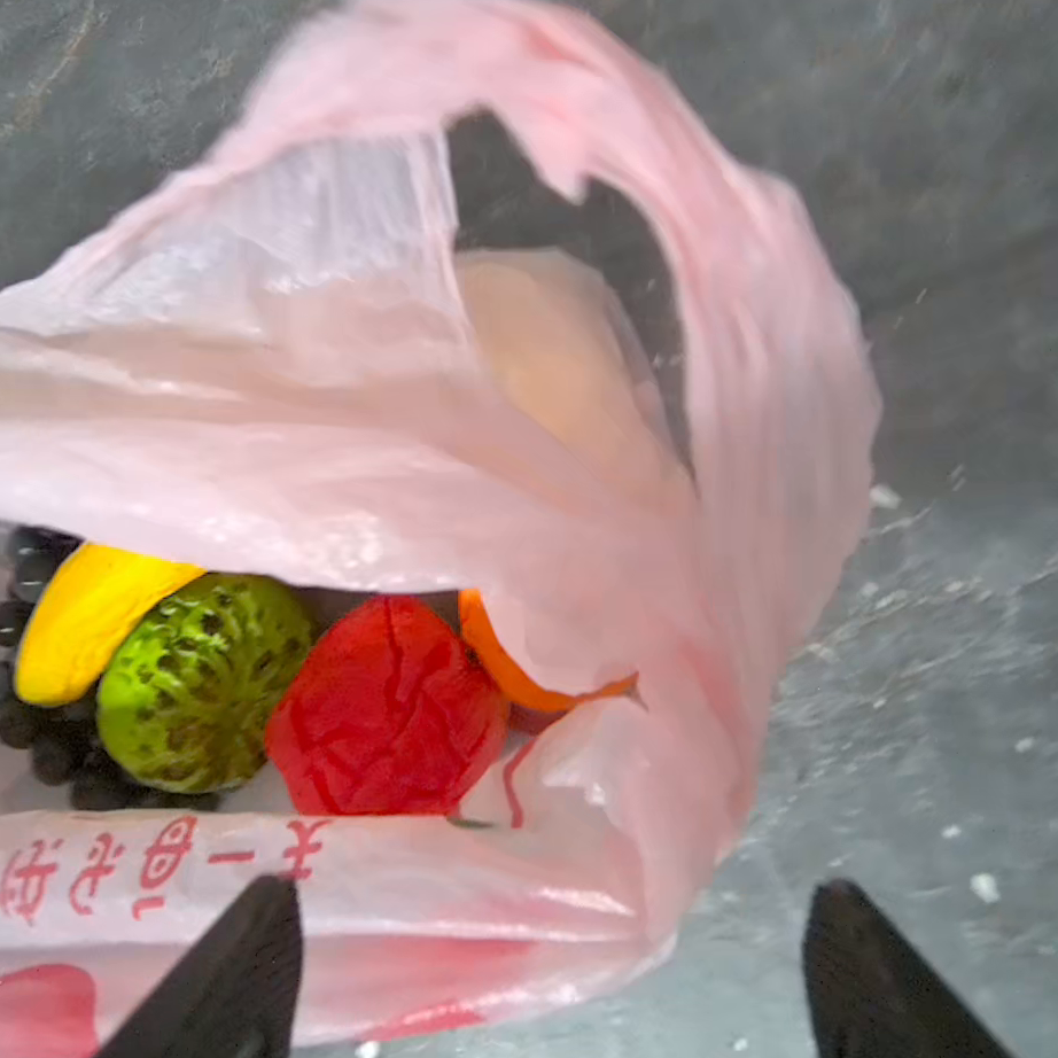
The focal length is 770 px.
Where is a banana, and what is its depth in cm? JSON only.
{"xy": [99, 619], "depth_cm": 24.2}
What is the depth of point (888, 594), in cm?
23.6
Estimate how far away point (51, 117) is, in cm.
41.7
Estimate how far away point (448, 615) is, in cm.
25.4
